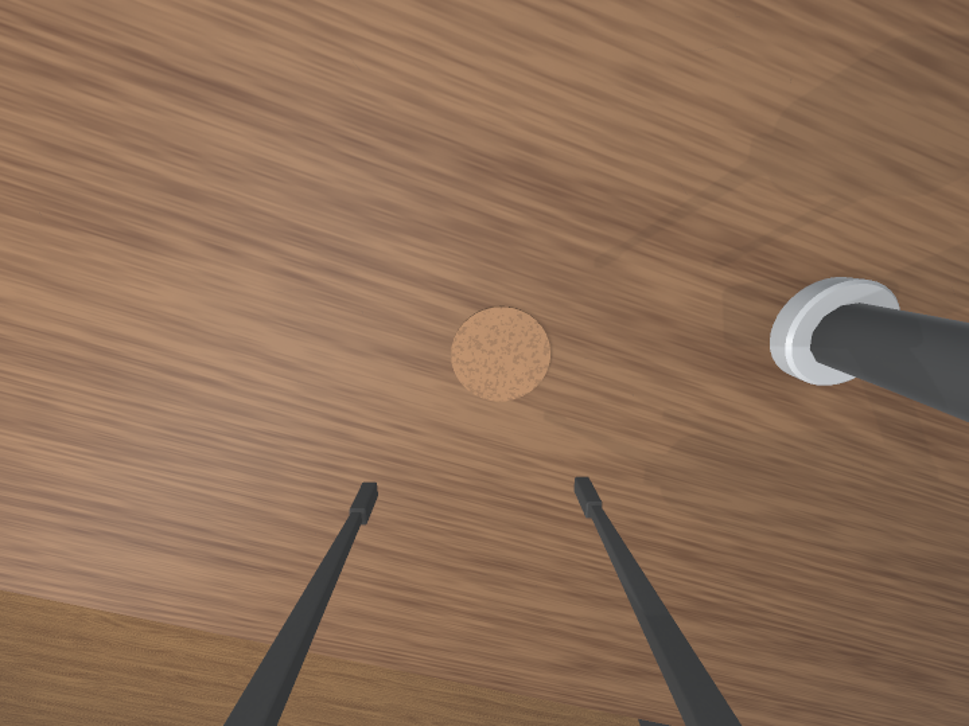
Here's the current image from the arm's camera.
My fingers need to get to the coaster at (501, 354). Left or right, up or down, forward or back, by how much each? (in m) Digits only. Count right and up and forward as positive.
0.023, 0.011, 0.174
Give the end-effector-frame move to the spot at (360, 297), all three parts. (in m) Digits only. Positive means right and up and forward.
-0.095, 0.059, 0.179
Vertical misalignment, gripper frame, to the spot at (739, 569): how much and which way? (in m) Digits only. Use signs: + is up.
-0.245
